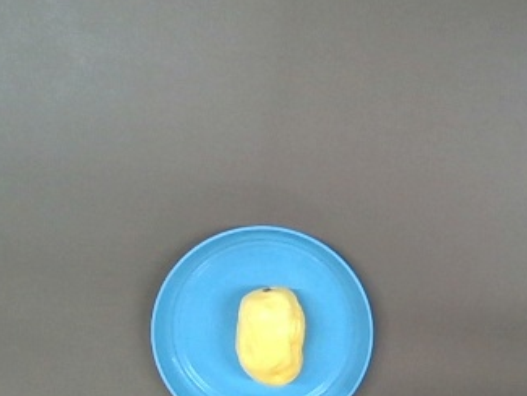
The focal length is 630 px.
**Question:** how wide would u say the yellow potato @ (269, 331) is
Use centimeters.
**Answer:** 5.7 cm

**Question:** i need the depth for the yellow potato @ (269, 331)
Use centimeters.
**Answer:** 53.5 cm

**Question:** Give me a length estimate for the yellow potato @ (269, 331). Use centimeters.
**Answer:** 8.6 cm

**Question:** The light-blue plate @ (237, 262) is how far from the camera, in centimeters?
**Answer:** 56.9 cm

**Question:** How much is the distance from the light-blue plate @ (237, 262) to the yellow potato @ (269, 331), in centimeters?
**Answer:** 7.6 cm

